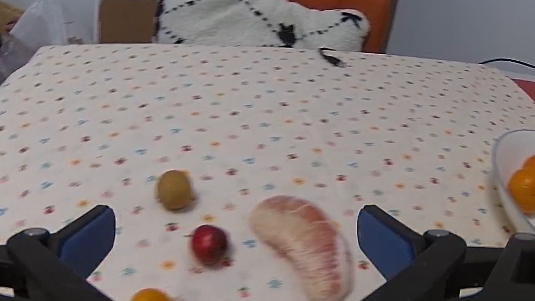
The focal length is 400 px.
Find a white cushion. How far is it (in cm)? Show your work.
Location: (259, 20)
Edge pixels: (157, 9), (369, 24)
Apparent span = √((369 - 157)² + (24 - 9)²) = 213 px
True span ≈ 46.8 cm
Distance from the camera = focal length · true span / apparent span = 400 · 46.8 / 213 = 87.9 cm
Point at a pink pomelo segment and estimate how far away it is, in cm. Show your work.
Location: (307, 249)
Edge pixels: (287, 262), (336, 225)
Apparent span = √((336 - 287)² + (262 - 225)²) = 61 px
True span ≈ 3.8 cm
Distance from the camera = focal length · true span / apparent span = 400 · 3.8 / 61 = 24.9 cm
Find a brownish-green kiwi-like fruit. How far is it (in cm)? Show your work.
Location: (175, 189)
Edge pixels: (167, 171), (180, 210)
Apparent span = √((180 - 167)² + (210 - 171)²) = 41 px
True span ≈ 2.8 cm
Distance from the camera = focal length · true span / apparent span = 400 · 2.8 / 41 = 27.3 cm
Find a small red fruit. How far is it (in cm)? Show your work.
Location: (210, 243)
Edge pixels: (190, 249), (228, 242)
Apparent span = √((228 - 190)² + (249 - 242)²) = 39 px
True span ≈ 2.3 cm
Distance from the camera = focal length · true span / apparent span = 400 · 2.3 / 39 = 23.6 cm
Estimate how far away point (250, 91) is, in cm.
42.5
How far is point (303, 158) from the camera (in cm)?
33.2
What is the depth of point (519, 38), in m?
0.997
